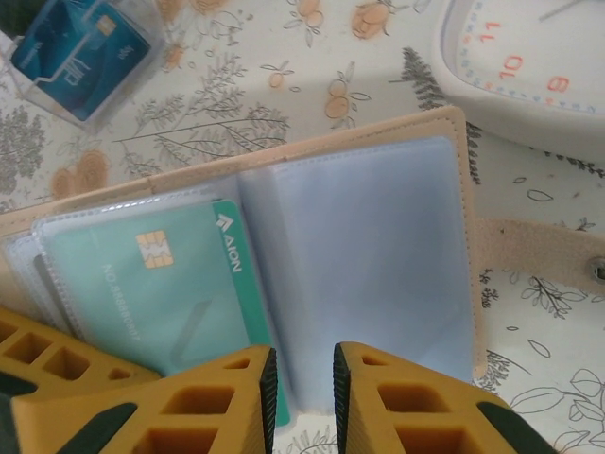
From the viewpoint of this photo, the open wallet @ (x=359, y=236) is 0.105 meters away.
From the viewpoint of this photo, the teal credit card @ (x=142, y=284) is 0.109 meters away.
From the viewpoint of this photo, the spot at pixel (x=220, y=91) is 0.228 meters away.
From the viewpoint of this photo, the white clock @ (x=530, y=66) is 0.120 meters away.
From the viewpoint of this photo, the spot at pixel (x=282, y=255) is 0.111 meters away.
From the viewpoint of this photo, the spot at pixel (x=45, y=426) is 0.098 meters away.
